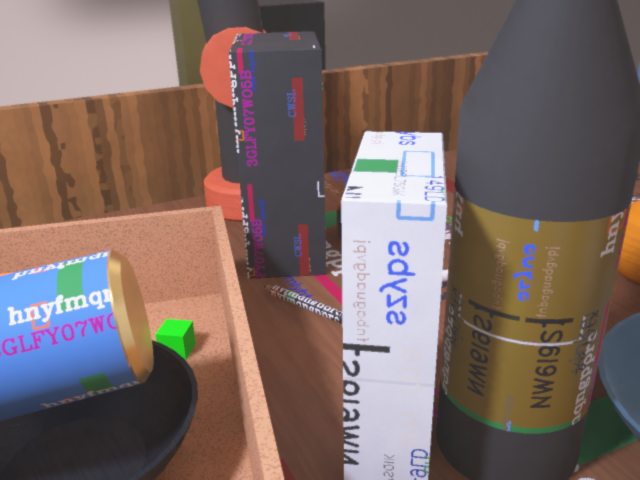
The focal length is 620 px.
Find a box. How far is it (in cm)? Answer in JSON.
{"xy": [280, 152], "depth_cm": 47.5}
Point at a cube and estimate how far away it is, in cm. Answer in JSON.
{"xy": [177, 336], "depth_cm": 40.9}
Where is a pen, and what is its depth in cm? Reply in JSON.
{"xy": [306, 303], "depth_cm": 47.1}
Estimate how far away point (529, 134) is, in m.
0.238
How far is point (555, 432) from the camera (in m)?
0.298
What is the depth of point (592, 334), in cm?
27.9
